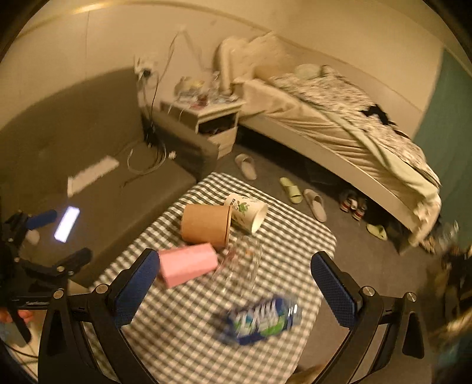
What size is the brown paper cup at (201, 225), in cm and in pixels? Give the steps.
Physical size ~ 8.6 cm
Endpoints: (180, 224), (229, 227)
Size in pixels = sqrt((229 - 180)**2 + (227 - 224)**2) = 49 px
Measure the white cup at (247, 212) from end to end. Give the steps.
Physical size ~ 9.8 cm
Endpoints: (225, 200), (263, 221)
Size in pixels = sqrt((263 - 225)**2 + (221 - 200)**2) = 43 px
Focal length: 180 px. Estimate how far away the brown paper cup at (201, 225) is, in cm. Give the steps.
Depth = focal length * physical size / size in pixels = 180 * 8.6 / 49 = 31.6 cm
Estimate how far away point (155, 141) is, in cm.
89.0
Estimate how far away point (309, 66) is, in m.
1.349
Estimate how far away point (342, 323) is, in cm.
6.3
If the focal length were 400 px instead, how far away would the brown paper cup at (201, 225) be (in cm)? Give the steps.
Depth = focal length * physical size / size in pixels = 400 * 8.6 / 49 = 70.2 cm
